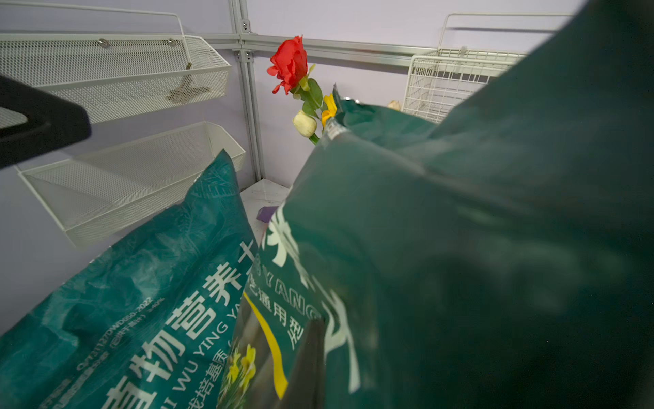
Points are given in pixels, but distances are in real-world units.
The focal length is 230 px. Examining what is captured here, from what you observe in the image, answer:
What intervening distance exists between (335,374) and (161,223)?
19.7cm

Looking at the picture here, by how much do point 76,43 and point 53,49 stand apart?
3.2cm

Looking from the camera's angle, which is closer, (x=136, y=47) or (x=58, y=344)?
(x=58, y=344)

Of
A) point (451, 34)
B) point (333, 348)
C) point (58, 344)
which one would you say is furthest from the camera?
point (451, 34)

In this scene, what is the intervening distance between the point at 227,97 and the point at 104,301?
1.945 ft

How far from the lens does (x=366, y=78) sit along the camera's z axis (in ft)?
1.556

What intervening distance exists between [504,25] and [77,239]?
0.715 m

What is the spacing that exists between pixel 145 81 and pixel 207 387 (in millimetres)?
396

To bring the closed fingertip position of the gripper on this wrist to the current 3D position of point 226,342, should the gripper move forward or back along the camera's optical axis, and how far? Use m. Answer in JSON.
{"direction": "forward", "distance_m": 0.108}

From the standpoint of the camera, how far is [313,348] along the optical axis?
0.074m

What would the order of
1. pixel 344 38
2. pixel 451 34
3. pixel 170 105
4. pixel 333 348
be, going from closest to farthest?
pixel 333 348
pixel 451 34
pixel 170 105
pixel 344 38

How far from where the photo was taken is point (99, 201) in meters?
0.453

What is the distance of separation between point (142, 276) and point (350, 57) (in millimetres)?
469

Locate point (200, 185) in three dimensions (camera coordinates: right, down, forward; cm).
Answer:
(-11.7, -1.3, 21.8)

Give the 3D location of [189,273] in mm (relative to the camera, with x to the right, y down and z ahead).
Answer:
(-117, 59, 200)

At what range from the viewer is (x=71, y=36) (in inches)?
14.32

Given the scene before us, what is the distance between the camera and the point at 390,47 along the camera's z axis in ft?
1.369

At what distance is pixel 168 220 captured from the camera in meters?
0.201

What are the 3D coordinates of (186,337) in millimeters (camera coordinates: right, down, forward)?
(-114, 107, 191)

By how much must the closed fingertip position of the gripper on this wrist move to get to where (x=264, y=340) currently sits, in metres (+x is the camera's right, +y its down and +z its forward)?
(-0.031, 0.018, 0.026)

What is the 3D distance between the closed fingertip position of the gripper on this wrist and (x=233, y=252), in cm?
15.8

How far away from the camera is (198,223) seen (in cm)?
21.1

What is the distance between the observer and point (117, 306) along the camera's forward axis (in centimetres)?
17.4

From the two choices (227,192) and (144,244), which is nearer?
(144,244)

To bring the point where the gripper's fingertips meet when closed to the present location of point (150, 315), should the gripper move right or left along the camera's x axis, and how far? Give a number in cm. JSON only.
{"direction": "left", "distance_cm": 13.8}

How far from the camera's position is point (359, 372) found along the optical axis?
0.085 metres
